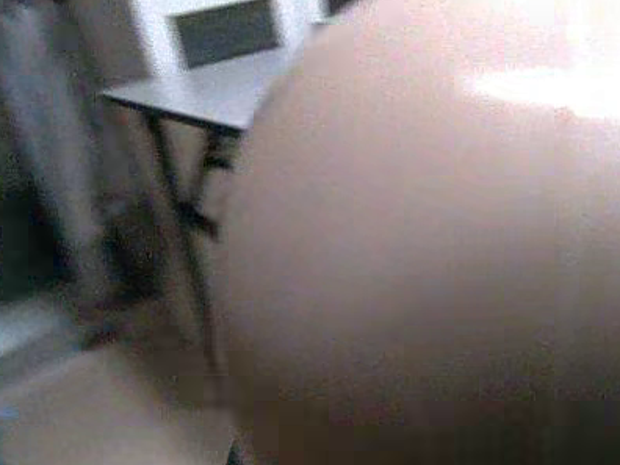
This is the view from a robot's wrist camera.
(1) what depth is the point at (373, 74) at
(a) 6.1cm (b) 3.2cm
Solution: a
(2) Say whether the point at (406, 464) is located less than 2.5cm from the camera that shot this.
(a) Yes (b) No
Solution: b
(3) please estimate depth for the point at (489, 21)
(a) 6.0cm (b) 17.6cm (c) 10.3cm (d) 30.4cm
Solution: a
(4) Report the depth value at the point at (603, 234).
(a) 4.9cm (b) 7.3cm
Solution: a
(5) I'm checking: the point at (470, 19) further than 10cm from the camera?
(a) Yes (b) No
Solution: b
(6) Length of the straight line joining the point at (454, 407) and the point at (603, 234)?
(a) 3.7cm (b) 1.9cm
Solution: b
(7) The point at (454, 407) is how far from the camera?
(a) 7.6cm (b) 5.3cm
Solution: b
